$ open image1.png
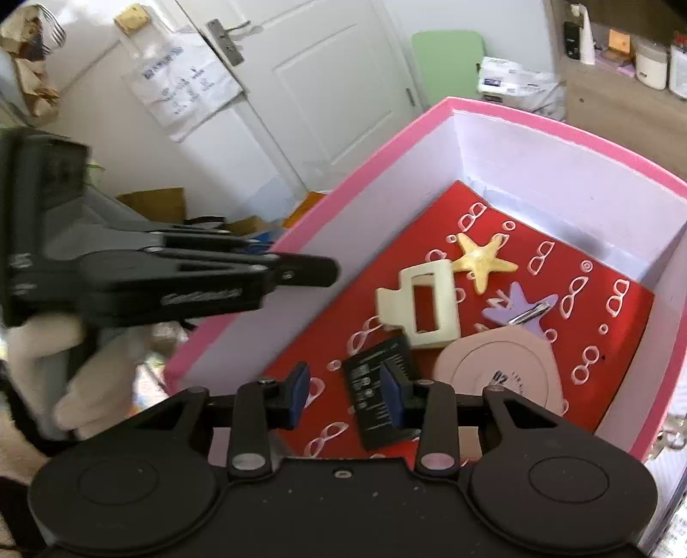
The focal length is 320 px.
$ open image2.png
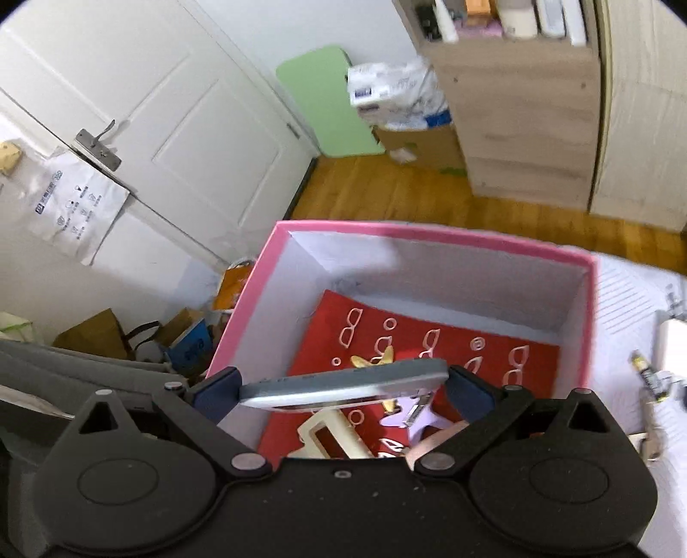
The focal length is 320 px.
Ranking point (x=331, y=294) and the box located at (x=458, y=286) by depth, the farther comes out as point (x=331, y=294).
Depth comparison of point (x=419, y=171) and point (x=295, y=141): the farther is point (x=295, y=141).
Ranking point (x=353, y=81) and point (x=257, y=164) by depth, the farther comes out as point (x=257, y=164).
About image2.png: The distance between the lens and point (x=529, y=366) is 19.0 cm.
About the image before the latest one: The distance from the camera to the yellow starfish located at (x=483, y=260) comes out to 21.3 cm.
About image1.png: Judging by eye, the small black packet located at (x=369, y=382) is 19.5 cm from the camera.
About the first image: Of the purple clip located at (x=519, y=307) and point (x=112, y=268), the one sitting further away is the purple clip located at (x=519, y=307).
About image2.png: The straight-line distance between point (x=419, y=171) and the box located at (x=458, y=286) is 120.8 cm.
